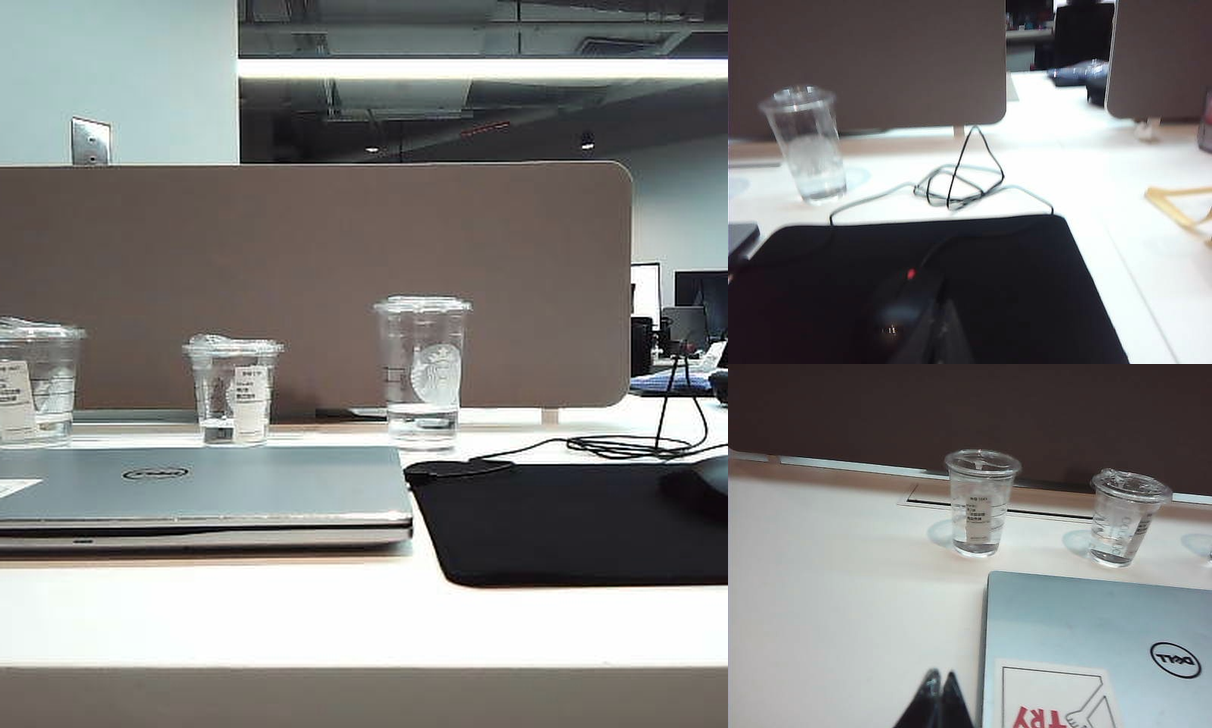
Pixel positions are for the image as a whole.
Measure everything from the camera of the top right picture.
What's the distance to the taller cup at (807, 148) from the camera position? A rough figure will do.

18 in.

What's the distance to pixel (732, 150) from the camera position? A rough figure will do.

29 in.

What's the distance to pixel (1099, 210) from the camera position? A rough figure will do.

17 in.

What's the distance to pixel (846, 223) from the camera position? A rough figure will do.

17 in.

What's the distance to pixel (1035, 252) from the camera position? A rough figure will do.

14 in.

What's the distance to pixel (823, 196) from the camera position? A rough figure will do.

19 in.

